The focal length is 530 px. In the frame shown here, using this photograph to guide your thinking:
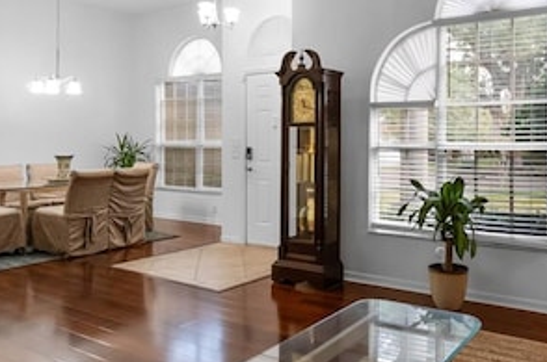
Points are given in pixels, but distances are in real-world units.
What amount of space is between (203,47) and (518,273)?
18.9 feet

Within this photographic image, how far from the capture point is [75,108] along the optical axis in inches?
327

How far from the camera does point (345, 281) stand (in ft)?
15.4

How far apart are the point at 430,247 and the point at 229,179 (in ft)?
9.90

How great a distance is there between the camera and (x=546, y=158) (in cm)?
365

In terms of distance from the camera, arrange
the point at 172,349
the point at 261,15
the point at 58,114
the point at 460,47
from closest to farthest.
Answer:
the point at 172,349
the point at 460,47
the point at 261,15
the point at 58,114

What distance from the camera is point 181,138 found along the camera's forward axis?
8.41 m

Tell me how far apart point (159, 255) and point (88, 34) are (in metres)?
4.11

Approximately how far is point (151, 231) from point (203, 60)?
260 centimetres

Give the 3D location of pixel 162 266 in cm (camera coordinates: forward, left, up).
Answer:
(548, 104, -82)

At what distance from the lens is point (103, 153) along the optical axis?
28.6 feet

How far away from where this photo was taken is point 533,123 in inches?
145

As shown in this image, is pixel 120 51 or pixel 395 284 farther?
pixel 120 51

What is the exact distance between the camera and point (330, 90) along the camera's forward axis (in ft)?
14.8

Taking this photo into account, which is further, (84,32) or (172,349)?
(84,32)

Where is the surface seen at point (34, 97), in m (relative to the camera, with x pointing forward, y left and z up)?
(7.85, 3.25, 1.20)

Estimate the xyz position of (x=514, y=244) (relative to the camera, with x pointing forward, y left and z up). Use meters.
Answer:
(3.77, -1.81, -0.47)

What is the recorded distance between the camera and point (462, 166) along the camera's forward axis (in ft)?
13.4

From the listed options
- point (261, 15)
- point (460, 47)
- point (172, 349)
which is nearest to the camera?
point (172, 349)

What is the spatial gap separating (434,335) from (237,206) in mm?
4247

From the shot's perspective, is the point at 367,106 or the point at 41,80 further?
the point at 41,80

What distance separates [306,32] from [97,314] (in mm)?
2897

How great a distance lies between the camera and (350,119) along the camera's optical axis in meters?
4.65
